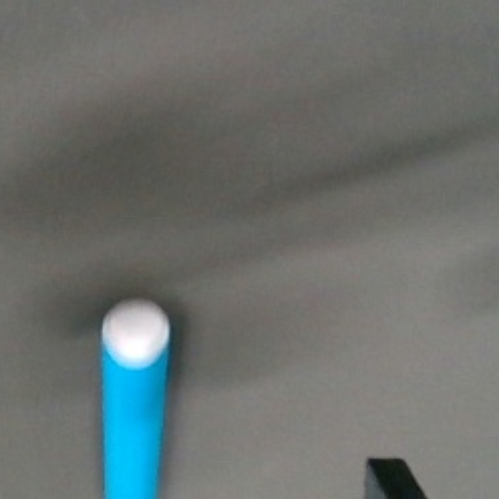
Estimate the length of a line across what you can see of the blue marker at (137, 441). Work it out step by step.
Actual size: about 1.5 cm
Endpoints: (105, 441), (159, 441)
Apparent size = 159 - 105 = 54 px
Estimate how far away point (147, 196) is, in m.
0.159
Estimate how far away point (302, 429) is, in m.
0.229
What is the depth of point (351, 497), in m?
0.262
